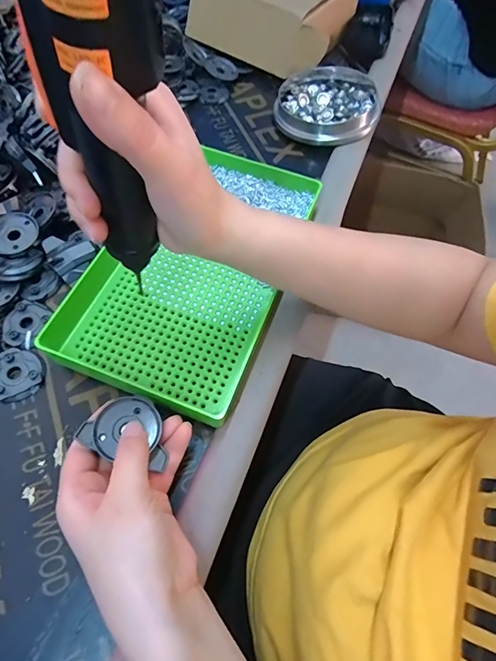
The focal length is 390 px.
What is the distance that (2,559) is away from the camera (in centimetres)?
25.3

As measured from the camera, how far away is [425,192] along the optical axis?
107.8 cm

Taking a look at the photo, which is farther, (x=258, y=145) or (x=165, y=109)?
(x=258, y=145)

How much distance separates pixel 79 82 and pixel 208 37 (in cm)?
46.9

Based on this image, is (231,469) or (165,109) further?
(231,469)

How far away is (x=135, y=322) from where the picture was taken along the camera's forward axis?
1.064 feet

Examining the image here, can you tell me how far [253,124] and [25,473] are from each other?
0.421 meters

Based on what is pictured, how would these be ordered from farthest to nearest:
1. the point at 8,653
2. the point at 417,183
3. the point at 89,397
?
the point at 417,183 → the point at 89,397 → the point at 8,653

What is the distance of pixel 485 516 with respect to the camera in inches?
9.36

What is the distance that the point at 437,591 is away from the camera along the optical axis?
26.3cm

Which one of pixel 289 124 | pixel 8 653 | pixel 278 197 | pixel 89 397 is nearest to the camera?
pixel 8 653

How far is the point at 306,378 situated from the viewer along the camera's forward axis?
1.515 ft

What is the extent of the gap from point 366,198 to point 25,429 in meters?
1.147

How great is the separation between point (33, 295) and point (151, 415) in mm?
167

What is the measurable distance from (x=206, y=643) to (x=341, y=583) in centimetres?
11.6

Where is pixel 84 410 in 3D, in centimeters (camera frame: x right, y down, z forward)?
(-12.5, 6.1, 30.2)

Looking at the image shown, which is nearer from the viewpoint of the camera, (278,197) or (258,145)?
(278,197)

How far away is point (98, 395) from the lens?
1.009 feet

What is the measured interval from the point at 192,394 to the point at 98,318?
104mm

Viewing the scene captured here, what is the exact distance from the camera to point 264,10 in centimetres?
46.1

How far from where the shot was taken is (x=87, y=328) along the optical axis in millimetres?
321

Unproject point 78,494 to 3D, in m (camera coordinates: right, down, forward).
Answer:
(-0.097, 0.094, 0.226)

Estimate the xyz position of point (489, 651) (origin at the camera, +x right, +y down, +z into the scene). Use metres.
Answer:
(0.128, 0.170, 0.208)
